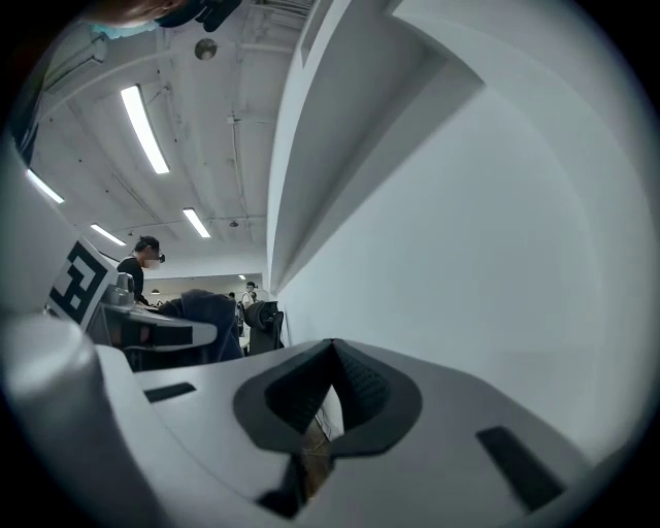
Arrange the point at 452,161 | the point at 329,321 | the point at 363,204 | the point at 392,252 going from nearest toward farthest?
the point at 452,161
the point at 392,252
the point at 363,204
the point at 329,321

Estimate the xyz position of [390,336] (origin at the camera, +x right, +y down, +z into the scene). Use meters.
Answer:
(0.130, 0.164, 0.314)

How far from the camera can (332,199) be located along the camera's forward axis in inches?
20.90

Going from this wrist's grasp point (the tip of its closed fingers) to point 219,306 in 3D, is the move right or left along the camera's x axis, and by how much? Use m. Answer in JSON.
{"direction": "left", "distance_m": 0.132}

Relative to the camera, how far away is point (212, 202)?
8.696 ft

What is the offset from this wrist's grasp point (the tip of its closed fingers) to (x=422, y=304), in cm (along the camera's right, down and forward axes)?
(16.2, 1.9, 13.4)

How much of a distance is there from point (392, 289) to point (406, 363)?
25.2 cm

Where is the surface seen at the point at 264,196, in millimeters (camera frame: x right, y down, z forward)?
(-1320, -1304, 2800)

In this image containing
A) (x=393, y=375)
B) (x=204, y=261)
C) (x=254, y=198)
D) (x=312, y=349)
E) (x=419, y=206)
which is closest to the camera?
(x=393, y=375)

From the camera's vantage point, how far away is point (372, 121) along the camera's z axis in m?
0.28

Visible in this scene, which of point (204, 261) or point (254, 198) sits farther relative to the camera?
point (204, 261)

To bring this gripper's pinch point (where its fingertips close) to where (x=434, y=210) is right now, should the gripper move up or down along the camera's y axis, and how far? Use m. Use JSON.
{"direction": "up", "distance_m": 0.132}

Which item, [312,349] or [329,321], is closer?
[312,349]

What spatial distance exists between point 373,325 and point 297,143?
1.610ft

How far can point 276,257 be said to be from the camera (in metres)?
1.22

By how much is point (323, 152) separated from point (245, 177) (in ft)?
8.59

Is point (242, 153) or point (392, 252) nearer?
point (392, 252)

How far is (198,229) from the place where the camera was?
9.408ft

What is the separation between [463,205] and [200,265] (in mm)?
5501

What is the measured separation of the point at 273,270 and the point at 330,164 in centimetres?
144.4

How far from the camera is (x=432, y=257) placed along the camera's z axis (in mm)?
219

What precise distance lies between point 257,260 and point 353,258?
4.70 meters

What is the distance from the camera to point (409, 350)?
262 mm

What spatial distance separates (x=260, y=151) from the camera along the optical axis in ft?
6.03

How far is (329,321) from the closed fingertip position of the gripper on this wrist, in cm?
56.7

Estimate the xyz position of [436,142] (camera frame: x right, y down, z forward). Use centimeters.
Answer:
(16.2, -18.5, 17.8)

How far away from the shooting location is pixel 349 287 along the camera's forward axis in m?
0.47
